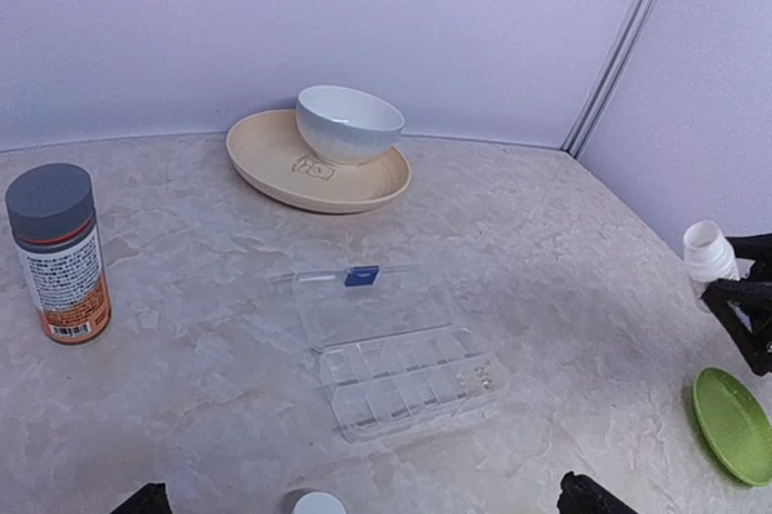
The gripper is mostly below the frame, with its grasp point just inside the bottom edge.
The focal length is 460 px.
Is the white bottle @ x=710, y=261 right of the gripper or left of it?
right
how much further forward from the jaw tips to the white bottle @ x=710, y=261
12.8 cm
